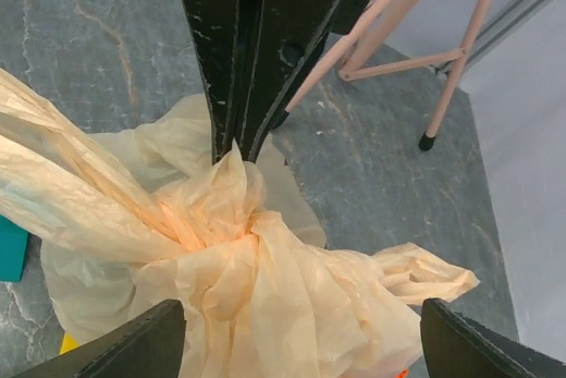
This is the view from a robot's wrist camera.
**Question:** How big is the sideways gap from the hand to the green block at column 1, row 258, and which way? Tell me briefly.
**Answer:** 8.2 inches left, approximately.

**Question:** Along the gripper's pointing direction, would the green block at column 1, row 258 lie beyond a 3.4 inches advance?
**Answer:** yes

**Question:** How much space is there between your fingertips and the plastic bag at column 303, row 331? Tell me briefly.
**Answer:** The gap is 0.9 inches.

